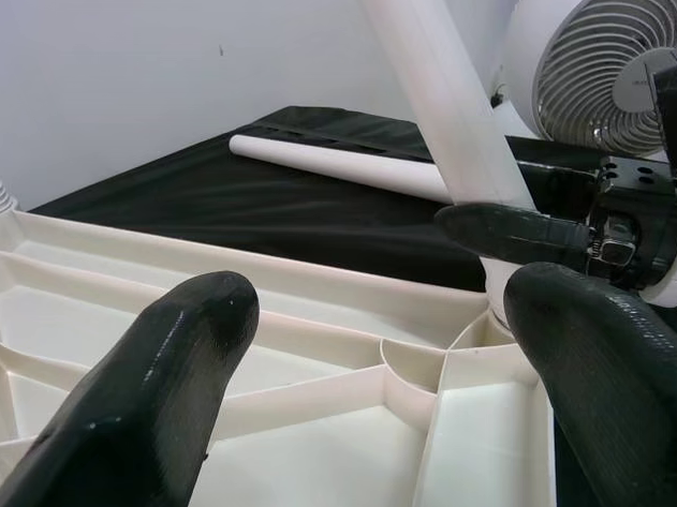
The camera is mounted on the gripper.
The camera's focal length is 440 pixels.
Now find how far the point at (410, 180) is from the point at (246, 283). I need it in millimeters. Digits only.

359

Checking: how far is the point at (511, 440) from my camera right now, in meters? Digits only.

0.216

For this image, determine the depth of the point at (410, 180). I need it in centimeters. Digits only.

43.4

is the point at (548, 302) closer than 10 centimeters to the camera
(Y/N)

Y

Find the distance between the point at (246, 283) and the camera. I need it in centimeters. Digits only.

9.7

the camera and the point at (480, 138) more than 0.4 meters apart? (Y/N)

N

